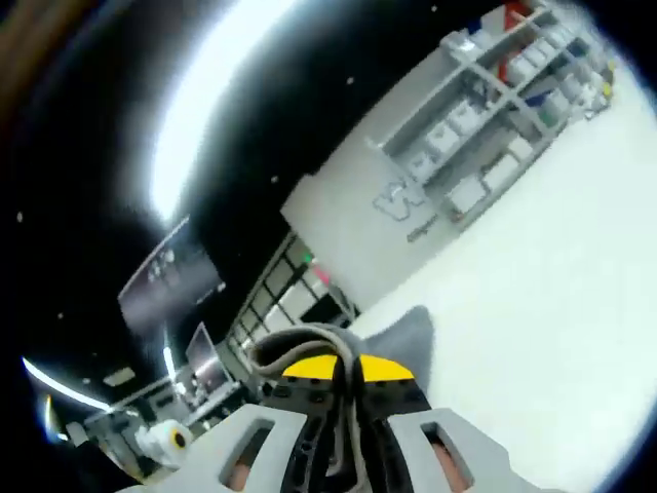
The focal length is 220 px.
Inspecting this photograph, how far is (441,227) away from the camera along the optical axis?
2.519 meters

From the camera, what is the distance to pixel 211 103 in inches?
52.97

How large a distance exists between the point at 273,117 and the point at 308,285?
3084mm

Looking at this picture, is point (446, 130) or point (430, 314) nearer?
point (430, 314)

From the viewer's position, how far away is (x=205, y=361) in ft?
2.063

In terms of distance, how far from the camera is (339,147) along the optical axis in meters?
2.949

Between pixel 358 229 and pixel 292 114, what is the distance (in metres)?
1.773

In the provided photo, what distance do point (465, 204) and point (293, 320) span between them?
13.388 ft

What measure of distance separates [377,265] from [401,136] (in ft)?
5.626

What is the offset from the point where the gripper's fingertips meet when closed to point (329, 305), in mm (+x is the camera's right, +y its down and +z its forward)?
(-254, 812, 3563)

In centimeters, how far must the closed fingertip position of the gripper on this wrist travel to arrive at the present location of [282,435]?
8.8

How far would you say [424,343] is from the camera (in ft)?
0.933

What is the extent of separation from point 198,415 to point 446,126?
99.05 inches

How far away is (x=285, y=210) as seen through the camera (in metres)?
3.467

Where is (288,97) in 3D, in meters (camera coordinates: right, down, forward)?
(-0.592, -1.730, 1.868)

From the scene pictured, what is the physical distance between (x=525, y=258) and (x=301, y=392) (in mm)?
336

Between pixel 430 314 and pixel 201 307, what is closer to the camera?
pixel 430 314

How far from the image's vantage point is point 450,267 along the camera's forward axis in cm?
58.1

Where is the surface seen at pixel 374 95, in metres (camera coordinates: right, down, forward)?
(0.428, -2.214, 2.395)

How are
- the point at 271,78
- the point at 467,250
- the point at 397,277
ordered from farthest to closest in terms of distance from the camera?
the point at 397,277 > the point at 271,78 > the point at 467,250

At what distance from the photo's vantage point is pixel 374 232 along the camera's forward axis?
2.933 meters

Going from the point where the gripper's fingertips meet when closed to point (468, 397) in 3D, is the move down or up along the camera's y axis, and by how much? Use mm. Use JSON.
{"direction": "down", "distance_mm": 66}

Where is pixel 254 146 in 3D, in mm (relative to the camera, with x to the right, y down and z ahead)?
(-1055, -1291, 2196)

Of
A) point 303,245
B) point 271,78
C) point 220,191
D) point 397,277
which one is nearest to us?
point 271,78

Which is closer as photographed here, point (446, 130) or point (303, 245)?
point (446, 130)

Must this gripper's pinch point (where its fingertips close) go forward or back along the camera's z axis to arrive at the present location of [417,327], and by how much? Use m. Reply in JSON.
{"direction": "forward", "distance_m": 0.198}

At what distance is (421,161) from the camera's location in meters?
2.019
